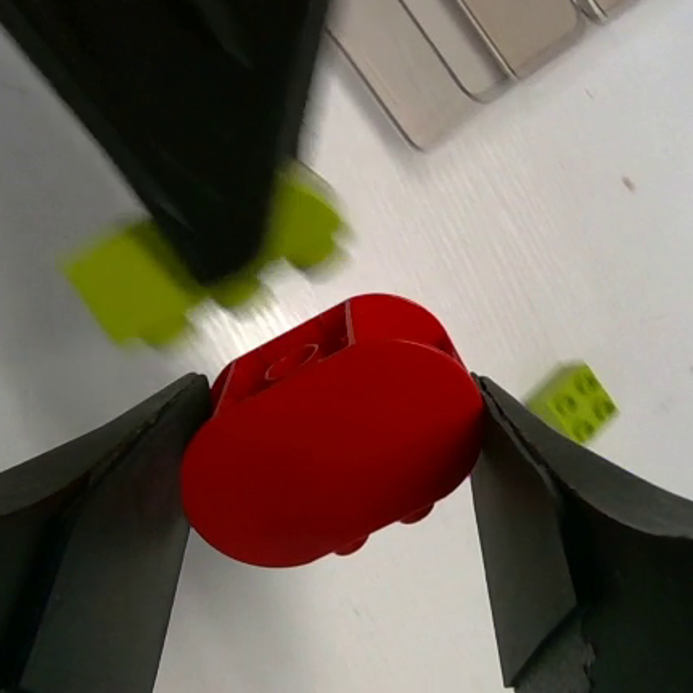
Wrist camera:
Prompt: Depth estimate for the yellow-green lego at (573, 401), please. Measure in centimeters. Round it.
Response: 30 cm

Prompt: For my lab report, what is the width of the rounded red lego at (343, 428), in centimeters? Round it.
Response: 6 cm

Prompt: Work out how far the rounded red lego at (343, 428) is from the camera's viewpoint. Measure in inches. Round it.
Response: 5 in

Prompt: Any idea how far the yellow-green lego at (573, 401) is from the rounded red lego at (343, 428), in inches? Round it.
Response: 8 in

